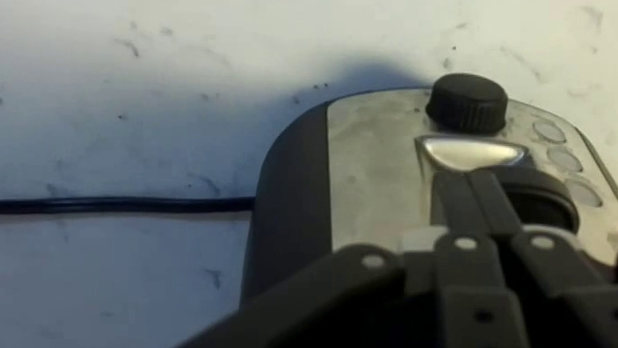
Which of the point at <89, 24> and the black knob seen at <466, 105> is the camera farther from? the point at <89, 24>
Between the point at <36, 85> and the point at <91, 308>, how much farther out is the latter? I need it in m. about 0.062 m
Does the point at <450, 212> appear closer to the camera than the black rounded lever seen at <545, 193> in this picture? yep
I need to know: is the point at <290, 54> nearer the camera than the point at <453, 262> is? nope
Depth of the point at <548, 0> from the viewer? I need it in m. about 0.255 m
